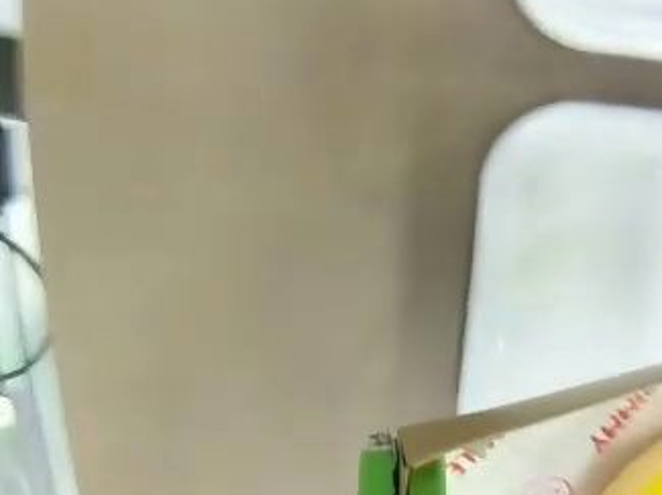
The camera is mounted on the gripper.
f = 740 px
measured depth of the spot at column 74, row 113 (inches):
14.6
the spot at column 145, row 353 distance from lens (inches):
16.4
dist the spot at column 27, row 412 to the spot at column 388, row 379 (inches):
14.6
the spot at column 544, row 223 z-depth (inches):
14.6
the spot at column 286, row 436 camera range (inches):
17.1
closer: the spot at column 388, row 379 or the spot at column 27, row 412:
spot at column 388, row 379
the spot at column 49, row 141 camera distance (inches):
14.8
